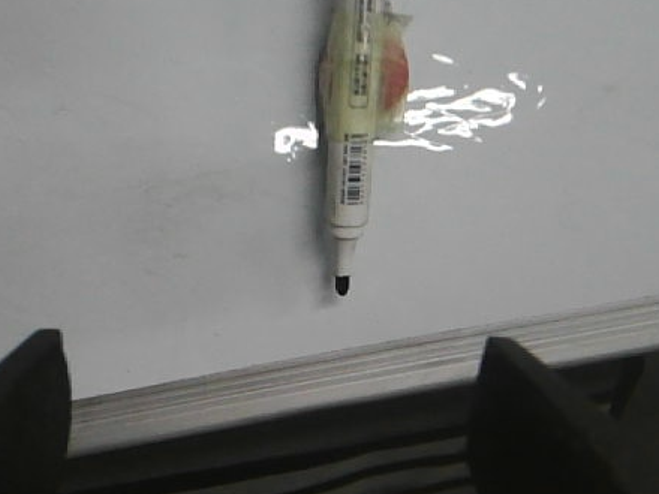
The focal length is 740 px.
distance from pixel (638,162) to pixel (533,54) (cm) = 5.6
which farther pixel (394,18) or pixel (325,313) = pixel (325,313)
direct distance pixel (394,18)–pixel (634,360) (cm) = 15.7
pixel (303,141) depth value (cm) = 25.8
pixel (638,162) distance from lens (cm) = 27.6
